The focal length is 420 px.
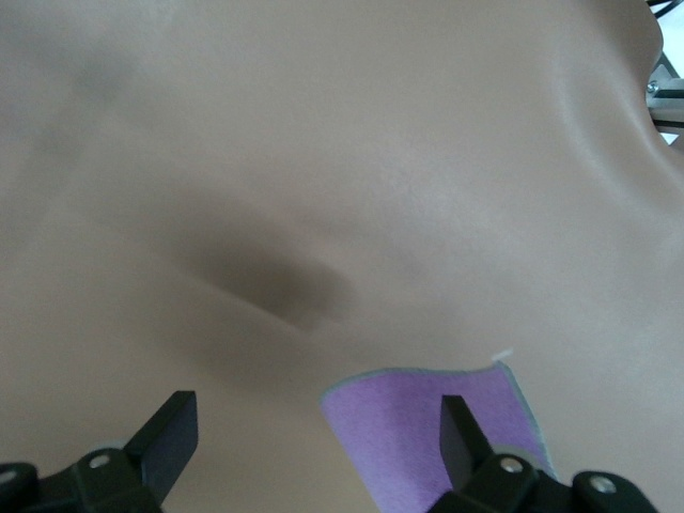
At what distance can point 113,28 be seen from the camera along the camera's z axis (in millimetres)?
313

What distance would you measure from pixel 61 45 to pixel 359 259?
302 mm

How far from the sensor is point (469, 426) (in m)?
0.123

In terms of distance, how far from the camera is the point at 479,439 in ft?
0.383

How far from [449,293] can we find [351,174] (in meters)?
0.175

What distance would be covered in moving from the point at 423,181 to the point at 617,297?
307mm

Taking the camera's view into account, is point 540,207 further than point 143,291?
Yes

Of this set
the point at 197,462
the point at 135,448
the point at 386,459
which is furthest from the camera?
the point at 197,462

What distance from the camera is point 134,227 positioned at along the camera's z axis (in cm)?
36.9

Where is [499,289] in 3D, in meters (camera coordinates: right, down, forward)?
(0.175, 0.032, 0.470)

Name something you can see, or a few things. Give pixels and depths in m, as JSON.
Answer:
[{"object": "towel", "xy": [422, 434], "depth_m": 0.222}]

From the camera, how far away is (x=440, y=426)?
0.499 ft

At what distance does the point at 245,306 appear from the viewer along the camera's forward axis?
418 mm

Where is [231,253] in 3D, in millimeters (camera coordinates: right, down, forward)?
(-109, -7, 395)

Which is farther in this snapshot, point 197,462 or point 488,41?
point 197,462

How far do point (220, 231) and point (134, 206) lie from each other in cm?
7.6

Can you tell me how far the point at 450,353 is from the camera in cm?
49.0

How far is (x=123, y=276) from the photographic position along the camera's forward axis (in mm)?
384
